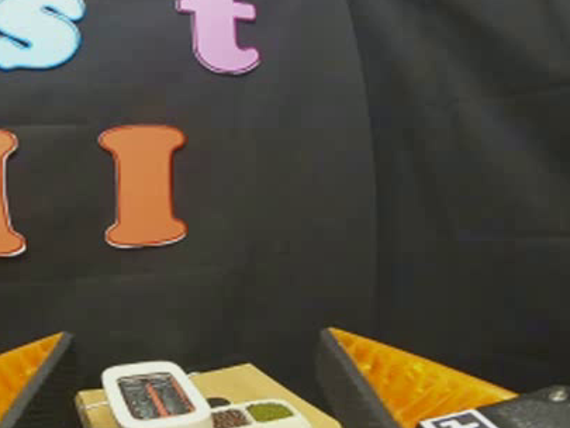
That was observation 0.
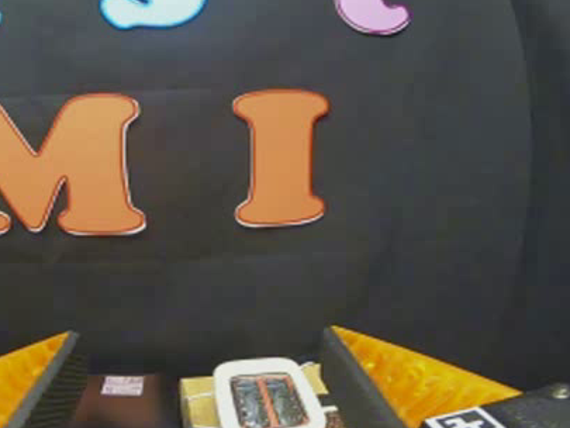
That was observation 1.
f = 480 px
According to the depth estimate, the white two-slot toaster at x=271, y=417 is 49.5 cm from the camera.
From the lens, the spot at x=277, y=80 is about 70.9 cm away.
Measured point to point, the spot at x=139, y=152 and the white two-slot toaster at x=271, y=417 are 44.0 cm apart.
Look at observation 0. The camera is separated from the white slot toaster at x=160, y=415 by 48.5 cm.
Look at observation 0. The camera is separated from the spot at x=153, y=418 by 47.8 cm.
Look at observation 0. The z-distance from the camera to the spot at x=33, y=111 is 67.0 cm.
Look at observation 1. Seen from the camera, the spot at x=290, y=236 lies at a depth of 76.7 cm.
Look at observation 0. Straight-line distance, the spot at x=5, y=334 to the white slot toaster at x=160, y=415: 38.0 cm.
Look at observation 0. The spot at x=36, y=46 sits 66.3 cm from the camera.
